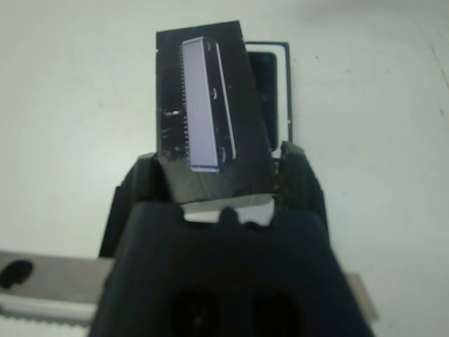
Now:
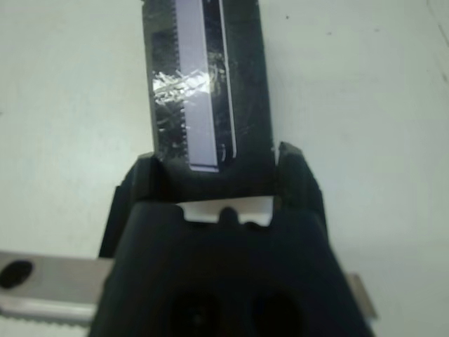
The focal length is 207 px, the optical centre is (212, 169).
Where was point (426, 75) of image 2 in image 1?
[425, 108]
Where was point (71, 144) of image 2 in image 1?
[149, 131]
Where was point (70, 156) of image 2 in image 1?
[148, 139]
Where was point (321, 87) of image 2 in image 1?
[338, 109]
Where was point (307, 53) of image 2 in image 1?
[329, 84]
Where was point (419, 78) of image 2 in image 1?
[419, 110]
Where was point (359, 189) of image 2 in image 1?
[361, 188]
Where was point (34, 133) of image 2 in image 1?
[124, 120]
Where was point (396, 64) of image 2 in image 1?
[401, 97]
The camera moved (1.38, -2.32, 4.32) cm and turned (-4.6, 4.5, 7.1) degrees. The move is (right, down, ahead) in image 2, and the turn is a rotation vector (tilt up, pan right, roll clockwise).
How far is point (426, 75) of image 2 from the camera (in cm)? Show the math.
Same point in image 1: (425, 108)
Lens distortion: too large to triangulate
Estimated depth ~ 13.4 cm
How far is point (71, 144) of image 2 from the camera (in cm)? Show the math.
Same point in image 1: (149, 131)
Lens distortion: small
With the camera's turn undone = (149, 131) rotated by (4.6, -4.5, -7.1) degrees = (124, 122)
Disparity in x = 124 - 71 = 53 px
Pixels from centre = 124 - 212 = -88 px
Depth = (focal length * move right - pixels from centre * move ahead) / disparity = (207 * 1.38 - (-88) * 4.32) / 53 = (285.66 - (-380.16)) / 53 = 665.82 / 53 = 12.6 cm
